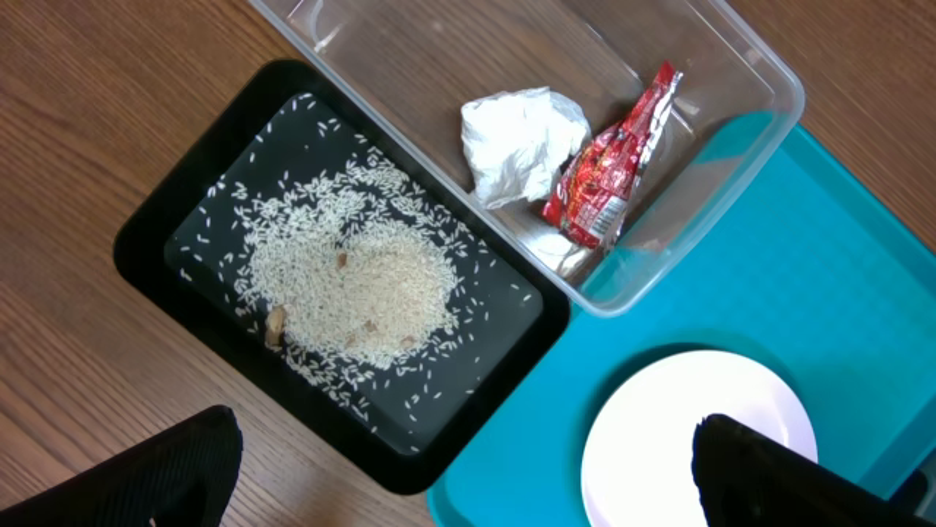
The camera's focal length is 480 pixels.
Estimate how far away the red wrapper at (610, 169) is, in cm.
32.4
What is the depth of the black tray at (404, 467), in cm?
33.4
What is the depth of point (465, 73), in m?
0.359
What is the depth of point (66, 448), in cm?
35.1
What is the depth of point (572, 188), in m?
0.336
